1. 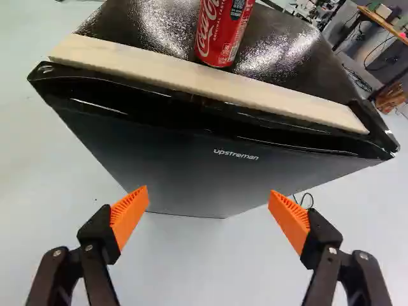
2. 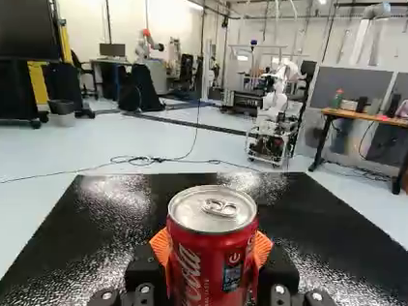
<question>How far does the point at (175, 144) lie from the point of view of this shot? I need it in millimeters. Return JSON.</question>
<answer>{"value_mm": 3416}</answer>
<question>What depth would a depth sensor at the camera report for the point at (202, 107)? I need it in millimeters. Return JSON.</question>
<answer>{"value_mm": 6740}</answer>
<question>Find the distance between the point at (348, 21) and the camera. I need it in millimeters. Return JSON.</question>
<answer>{"value_mm": 6395}</answer>
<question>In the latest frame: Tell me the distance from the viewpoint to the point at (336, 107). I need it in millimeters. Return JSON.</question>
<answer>{"value_mm": 2837}</answer>
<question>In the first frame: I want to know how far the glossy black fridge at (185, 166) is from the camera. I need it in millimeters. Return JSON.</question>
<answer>{"value_mm": 279}</answer>
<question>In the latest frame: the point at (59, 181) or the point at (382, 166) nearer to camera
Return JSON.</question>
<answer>{"value": "point at (59, 181)"}</answer>
